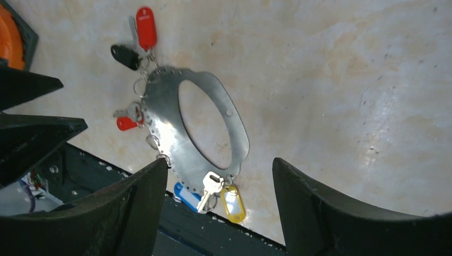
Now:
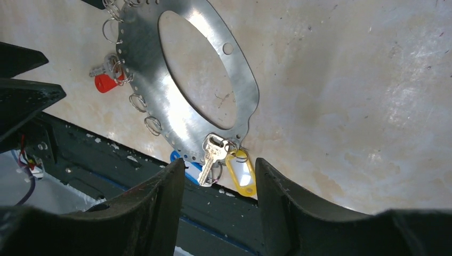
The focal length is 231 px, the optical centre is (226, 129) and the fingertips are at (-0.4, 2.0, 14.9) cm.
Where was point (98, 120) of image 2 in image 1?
[113, 152]
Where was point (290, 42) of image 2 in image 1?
[273, 114]
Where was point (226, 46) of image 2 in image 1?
[228, 110]
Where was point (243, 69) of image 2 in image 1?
[239, 127]
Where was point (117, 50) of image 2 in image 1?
[142, 101]
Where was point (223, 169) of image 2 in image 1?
[218, 200]
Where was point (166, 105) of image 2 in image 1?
[176, 146]
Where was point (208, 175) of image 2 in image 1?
[205, 204]
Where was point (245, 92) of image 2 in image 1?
[239, 143]
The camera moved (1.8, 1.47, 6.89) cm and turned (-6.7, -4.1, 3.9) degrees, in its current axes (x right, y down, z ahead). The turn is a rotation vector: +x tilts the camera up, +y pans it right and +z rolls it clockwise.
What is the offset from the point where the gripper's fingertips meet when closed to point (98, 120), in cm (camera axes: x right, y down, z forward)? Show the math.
In image 1: (113, 152)
Lens distortion: small
Corrected for the turn = (113, 152) rotated by (6.7, 4.1, -3.9) degrees = (134, 131)
Shift in x = 134 - 98 = 36 px
Pixels from centre = 134 - 226 = -92 px
Depth = (focal length * move right - pixels from centre * move ahead) / shift = (231 * 1.8 - (-92) * 6.89) / 36 = (415.8 - (-633.88)) / 36 = 1049.68 / 36 = 29.2 cm
Right of the camera = (x - centre x) * depth / focal length = (98 - 226) * 29.2 / 231 = -16.2 cm
Down from the camera = (y - centre y) * depth / focal length = (120 - 129) * 29.2 / 231 = -1.1 cm
Offset = (right, down, depth) - fingertips = (-16.2, -1.1, 29.2) - (-0.4, 2.0, 14.9) = (-15.8, -3.1, 14.3) cm
Would closing now pinch that exact spot? no
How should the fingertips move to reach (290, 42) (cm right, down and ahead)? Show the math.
In image 1: (273, 114)
Lens distortion: small
Corrected for the turn = (273, 114) rotated by (6.7, 4.1, -3.9) degrees = (289, 82)
Shift in y = 82 - 42 = 40 px
Pixels from centre = 82 - 129 = -47 px
Depth = (focal length * move down - pixels from centre * move ahead) / shift = (231 * 1.47 - (-47) * 6.89) / 40 = (339.57 - (-323.83)) / 40 = 663.4 / 40 = 16.6 cm
Right of the camera = (x - centre x) * depth / focal length = (290 - 226) * 16.6 / 231 = 4.6 cm
Down from the camera = (y - centre y) * depth / focal length = (42 - 129) * 16.6 / 231 = -6.3 cm
Offset = (right, down, depth) - fingertips = (4.6, -6.3, 16.6) - (-0.4, 2.0, 14.9) = (5.0, -8.3, 1.7) cm
Would closing now pinch that exact spot? no
